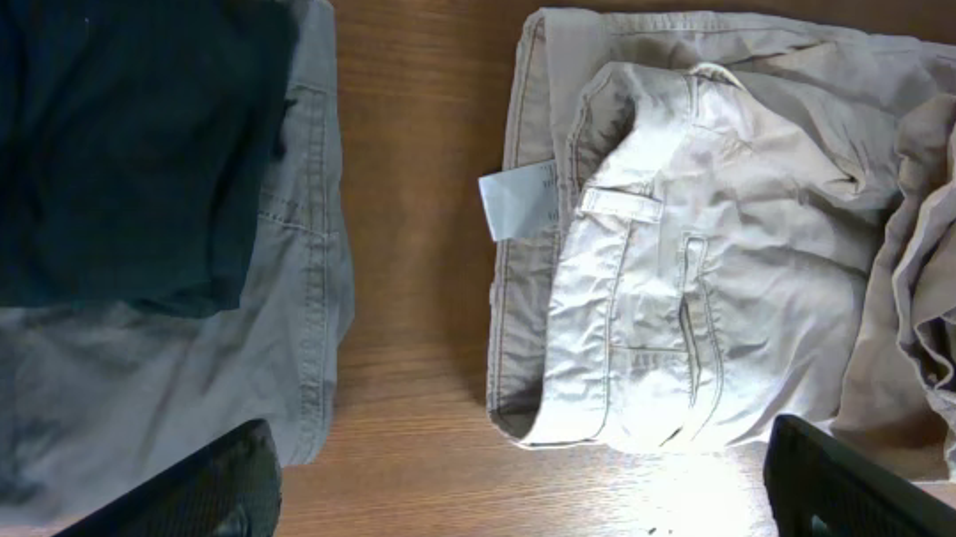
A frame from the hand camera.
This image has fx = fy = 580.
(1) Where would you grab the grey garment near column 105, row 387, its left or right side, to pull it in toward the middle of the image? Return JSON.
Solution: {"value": "right"}
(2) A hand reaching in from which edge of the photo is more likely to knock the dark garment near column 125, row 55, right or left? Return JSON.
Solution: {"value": "left"}
